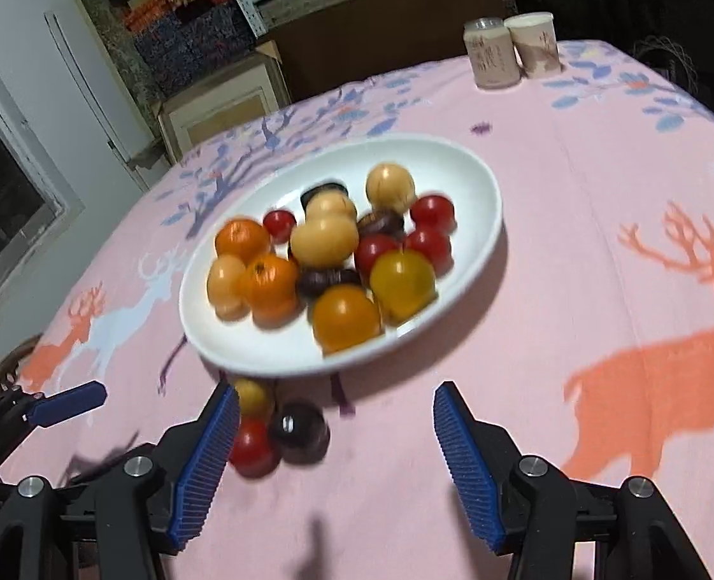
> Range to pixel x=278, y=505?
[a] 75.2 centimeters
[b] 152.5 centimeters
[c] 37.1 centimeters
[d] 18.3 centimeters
d
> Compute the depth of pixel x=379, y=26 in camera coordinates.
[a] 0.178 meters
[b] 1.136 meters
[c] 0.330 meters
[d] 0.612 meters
b
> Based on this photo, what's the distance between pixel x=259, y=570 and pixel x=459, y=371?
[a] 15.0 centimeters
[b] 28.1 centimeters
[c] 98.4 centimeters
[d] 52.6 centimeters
a
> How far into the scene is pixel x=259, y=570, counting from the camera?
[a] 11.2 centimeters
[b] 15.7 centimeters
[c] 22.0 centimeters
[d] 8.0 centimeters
b
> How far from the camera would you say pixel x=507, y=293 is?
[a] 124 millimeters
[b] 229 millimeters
b
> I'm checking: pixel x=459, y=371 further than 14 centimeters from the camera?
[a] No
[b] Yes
b
